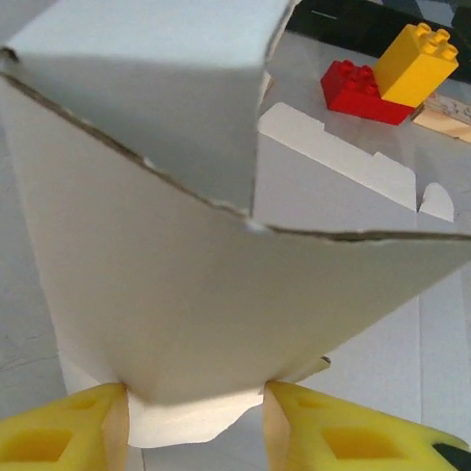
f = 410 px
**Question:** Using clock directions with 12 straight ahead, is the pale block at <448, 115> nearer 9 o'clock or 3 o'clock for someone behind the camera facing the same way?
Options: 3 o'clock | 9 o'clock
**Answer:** 3 o'clock

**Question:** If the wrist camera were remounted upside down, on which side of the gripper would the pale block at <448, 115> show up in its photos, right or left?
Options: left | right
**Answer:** left

